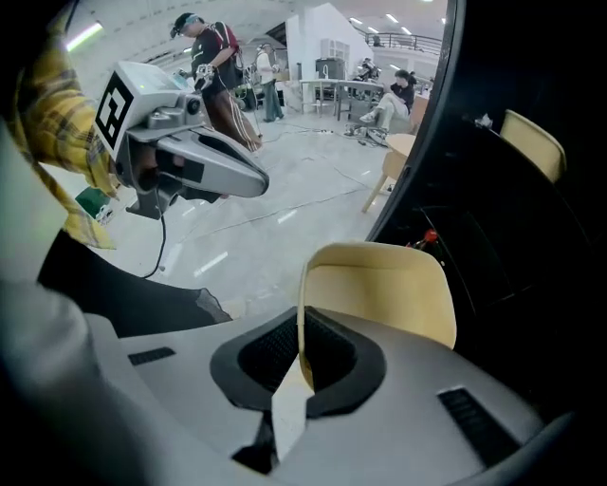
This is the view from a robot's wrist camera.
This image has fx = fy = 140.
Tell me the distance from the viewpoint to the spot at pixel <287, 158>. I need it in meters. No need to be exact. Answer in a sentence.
The estimated depth of the spot at pixel <287, 158> from the camera is 1.3 m.
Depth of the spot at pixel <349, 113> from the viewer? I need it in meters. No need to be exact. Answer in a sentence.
From where the picture was taken, the spot at pixel <349, 113> is about 2.2 m away.
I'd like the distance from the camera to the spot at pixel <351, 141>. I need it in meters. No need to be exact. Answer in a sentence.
From where the picture was taken, the spot at pixel <351, 141> is about 1.6 m away.
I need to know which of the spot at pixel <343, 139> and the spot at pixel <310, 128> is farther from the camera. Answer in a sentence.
In this photo, of the spot at pixel <343, 139> and the spot at pixel <310, 128>, the more distant one is the spot at pixel <310, 128>.
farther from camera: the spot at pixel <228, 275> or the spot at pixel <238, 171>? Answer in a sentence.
Depth comparison of the spot at pixel <228, 275> and the spot at pixel <238, 171>: the farther is the spot at pixel <228, 275>.
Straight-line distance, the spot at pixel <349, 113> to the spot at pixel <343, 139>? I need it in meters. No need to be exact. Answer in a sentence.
The Euclidean distance from the spot at pixel <349, 113> to the spot at pixel <343, 139> measures 1.3 m.
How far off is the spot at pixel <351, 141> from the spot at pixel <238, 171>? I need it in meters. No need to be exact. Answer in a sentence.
The segment joining the spot at pixel <238, 171> and the spot at pixel <351, 141> has a length of 2.0 m.
